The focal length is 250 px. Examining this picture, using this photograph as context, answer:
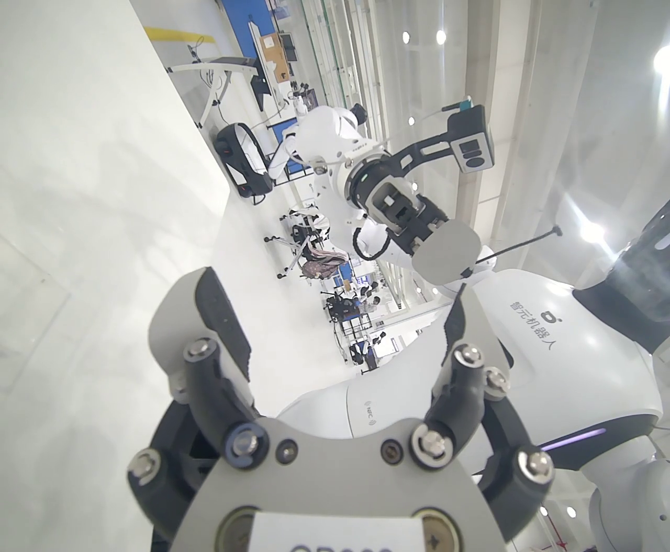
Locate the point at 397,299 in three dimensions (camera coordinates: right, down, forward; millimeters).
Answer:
(1277, 527, 5643)

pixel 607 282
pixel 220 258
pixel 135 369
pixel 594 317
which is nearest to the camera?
pixel 135 369

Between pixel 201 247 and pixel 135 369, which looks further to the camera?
pixel 201 247

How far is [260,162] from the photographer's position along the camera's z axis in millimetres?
2445

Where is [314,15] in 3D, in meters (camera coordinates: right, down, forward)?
(-0.516, -4.908, 4.415)

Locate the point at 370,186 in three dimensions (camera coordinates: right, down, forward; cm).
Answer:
(3.2, -9.6, 26.8)

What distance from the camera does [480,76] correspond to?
3.734 metres

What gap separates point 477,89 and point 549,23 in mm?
1334

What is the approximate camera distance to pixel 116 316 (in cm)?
23.3

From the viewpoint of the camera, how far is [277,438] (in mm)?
60

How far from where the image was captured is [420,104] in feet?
16.223

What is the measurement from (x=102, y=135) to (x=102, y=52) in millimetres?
150

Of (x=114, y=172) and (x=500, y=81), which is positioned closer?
(x=114, y=172)

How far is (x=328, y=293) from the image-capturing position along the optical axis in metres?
5.216

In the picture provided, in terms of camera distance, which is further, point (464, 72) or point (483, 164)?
point (464, 72)

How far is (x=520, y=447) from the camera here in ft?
0.213

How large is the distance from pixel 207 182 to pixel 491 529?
63.6 centimetres

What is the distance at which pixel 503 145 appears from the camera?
4.031m

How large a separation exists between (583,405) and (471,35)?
5.346 metres

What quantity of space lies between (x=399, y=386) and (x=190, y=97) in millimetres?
2895

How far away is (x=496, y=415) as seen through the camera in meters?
0.073

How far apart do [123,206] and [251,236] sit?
8.074 feet

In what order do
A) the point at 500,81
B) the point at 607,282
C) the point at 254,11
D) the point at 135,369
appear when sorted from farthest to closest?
the point at 254,11 → the point at 500,81 → the point at 607,282 → the point at 135,369
